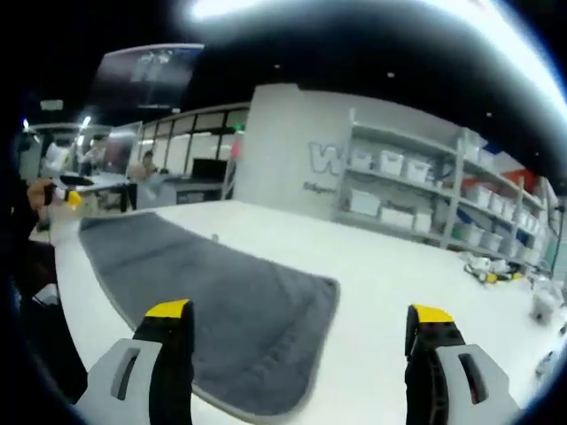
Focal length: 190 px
### Is pixel x=299, y=218 located more distant from the camera compared to pixel x=400, y=197? Write 1 for yes and 0 for no.
0

### Find the difference in distance from the camera, pixel x=181, y=196 versus pixel x=275, y=211.
1.0 m

### In this picture, how far from the camera is the person seen at x=146, y=168?
2.4 m

### Compute the depth of pixel x=292, y=253 in camera coordinates.
0.5 m

### Pixel x=292, y=146: less than 6 m from camera? Write 1 for yes and 0 for no.
1

